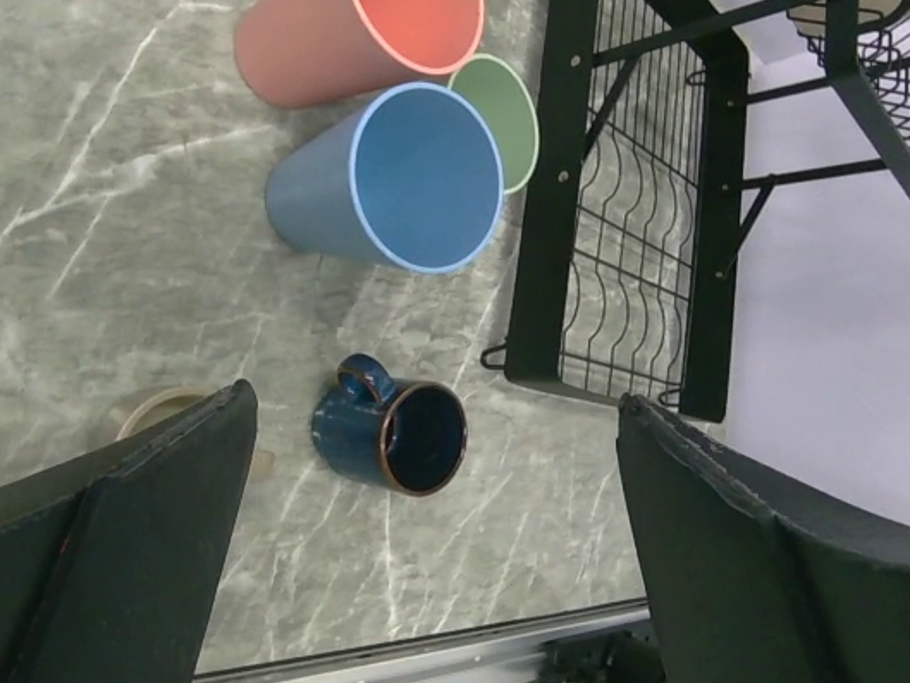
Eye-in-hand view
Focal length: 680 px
need to line the fingers up with the blue cup near (398, 186), which way, left or right?
Answer: left
On which side, left or right, of the fingers is the dark navy mug?
Answer: left
Which way to the pale green cup near (489, 83) from the tool tip, left or right?
Answer: right
whats the distance to the pink cup near (405, 18) from the gripper fingers
(Unit: cm) Roughly is fine. Leave out the unit.
Answer: 28
How far forward along the approach axis does the dark navy mug sit relative to the gripper's fingertips in cm? Roughly is fine. Leave out the unit.
Answer: 12
